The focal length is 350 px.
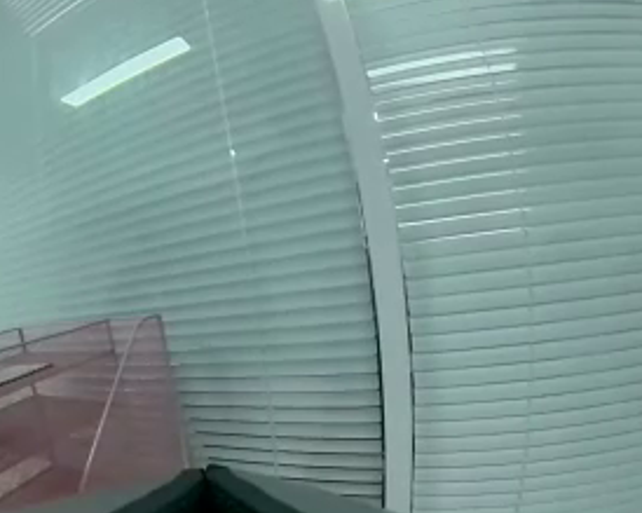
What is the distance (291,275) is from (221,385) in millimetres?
191

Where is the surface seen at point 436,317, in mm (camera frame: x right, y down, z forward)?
(139, 70, 429)

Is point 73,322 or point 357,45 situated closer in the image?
point 357,45

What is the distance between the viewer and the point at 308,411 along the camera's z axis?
1.506 feet

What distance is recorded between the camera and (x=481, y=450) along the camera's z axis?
1.398 ft

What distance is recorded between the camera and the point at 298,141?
45.3 centimetres

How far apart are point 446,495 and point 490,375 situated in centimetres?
17.5

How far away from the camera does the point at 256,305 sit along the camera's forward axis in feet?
1.522

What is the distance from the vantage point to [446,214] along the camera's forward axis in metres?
0.426

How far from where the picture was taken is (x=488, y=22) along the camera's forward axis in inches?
16.19

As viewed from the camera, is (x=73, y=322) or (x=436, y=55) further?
(x=73, y=322)

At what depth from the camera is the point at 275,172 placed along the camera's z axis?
45.8cm

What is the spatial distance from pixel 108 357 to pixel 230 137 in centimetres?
35.5

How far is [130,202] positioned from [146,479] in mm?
397

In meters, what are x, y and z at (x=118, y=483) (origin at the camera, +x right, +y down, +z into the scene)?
(-0.203, 0.247, 0.290)

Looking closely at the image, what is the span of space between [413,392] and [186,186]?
0.408 m

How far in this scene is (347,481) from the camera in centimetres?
45.4

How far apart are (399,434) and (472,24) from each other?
0.511 m

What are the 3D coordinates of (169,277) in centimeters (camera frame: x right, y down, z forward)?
(-21.6, 2.9, 47.8)

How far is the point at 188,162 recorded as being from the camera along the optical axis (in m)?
0.471
